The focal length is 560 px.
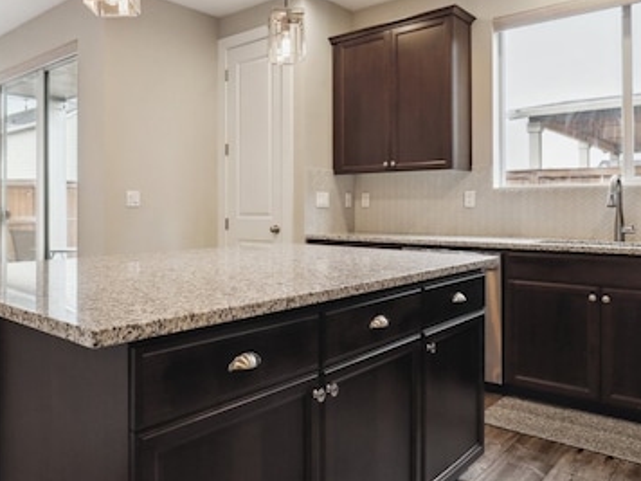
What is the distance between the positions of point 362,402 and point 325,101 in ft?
10.2

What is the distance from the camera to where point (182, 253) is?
245 centimetres

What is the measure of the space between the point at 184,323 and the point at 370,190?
12.2ft

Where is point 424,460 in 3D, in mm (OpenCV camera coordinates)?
(337, 751, 2049)

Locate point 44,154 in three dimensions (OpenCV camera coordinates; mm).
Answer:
(-2415, -755, 4545)

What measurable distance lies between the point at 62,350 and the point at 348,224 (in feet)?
12.0

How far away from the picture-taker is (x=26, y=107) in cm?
473

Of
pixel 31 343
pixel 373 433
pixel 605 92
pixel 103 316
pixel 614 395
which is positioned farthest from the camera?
pixel 605 92

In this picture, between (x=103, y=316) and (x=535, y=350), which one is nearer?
(x=103, y=316)

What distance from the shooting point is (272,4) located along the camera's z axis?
429cm

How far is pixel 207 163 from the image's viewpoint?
461cm

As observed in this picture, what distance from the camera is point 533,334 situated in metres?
3.43

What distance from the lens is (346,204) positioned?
4696mm

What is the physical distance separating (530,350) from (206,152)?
109 inches

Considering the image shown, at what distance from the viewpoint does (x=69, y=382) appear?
1183 mm

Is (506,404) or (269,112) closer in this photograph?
(506,404)

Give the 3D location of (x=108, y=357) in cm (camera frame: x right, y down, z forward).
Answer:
(-43, 24, 108)

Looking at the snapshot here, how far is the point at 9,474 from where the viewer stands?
137 centimetres

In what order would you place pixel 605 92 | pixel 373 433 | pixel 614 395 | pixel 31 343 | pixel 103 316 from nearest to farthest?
pixel 103 316 → pixel 31 343 → pixel 373 433 → pixel 614 395 → pixel 605 92

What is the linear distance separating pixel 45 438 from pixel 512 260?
281cm

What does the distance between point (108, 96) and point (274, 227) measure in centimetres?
157

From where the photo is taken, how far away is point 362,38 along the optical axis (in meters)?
4.27

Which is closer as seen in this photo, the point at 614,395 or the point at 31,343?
the point at 31,343
